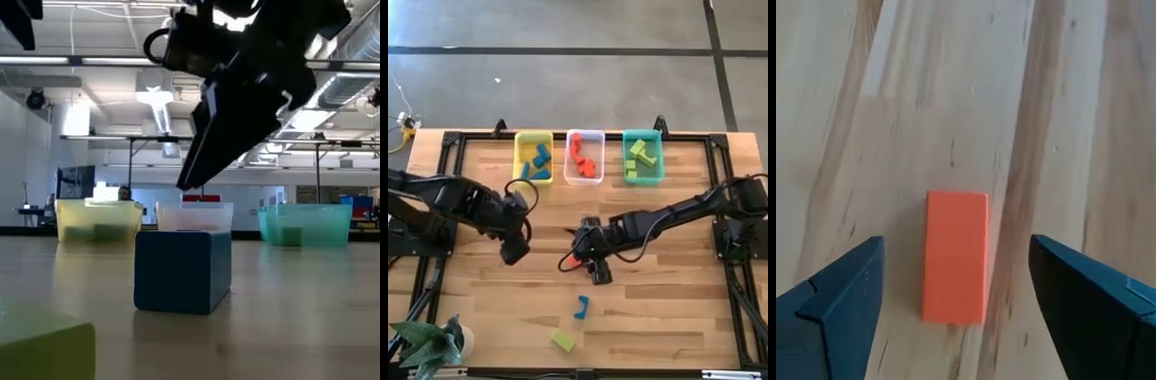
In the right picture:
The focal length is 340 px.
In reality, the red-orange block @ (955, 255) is 3.0 cm wide.
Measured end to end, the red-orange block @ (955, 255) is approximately 6.1 cm.
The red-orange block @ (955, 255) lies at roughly 15.9 cm from the camera.
